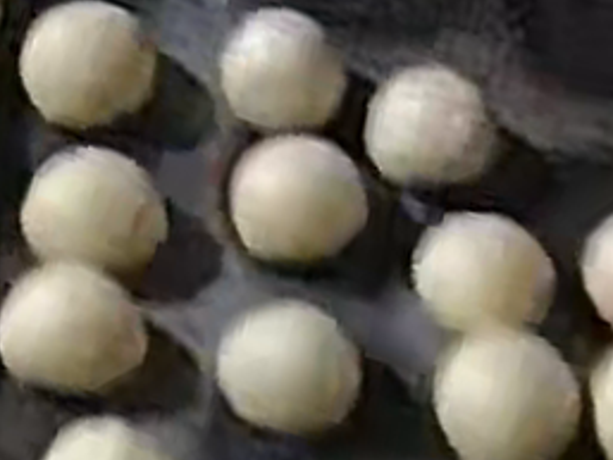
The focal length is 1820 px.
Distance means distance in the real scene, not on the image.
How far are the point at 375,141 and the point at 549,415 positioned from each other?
12.7 centimetres

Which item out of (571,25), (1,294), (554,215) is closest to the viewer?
(1,294)

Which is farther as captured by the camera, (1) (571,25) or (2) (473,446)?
(1) (571,25)

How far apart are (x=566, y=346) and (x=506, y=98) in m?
0.13

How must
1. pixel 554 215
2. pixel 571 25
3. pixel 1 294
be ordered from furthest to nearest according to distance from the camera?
pixel 571 25, pixel 554 215, pixel 1 294

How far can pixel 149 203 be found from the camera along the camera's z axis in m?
0.65

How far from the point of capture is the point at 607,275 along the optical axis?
69.2 cm

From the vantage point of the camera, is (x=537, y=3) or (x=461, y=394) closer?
(x=461, y=394)

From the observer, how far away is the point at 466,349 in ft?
2.14

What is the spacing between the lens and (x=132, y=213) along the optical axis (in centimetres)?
64.7

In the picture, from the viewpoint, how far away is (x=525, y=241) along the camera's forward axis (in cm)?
67.8

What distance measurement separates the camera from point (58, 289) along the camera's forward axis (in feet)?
2.03

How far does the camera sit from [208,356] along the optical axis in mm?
638

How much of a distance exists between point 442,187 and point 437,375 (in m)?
0.08

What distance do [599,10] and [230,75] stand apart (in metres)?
0.20

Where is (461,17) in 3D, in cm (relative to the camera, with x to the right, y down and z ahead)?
(7.0, -9.7, 83.8)

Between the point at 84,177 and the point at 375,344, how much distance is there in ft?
0.39

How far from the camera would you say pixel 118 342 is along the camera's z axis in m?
0.62

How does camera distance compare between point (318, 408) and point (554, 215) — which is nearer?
point (318, 408)

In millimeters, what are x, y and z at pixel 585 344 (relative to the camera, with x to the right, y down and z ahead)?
(98, 41, 652)

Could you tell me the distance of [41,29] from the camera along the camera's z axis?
68.1 centimetres

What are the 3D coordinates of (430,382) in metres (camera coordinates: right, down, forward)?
(0.043, 0.054, 0.645)

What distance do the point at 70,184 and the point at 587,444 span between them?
0.20 metres
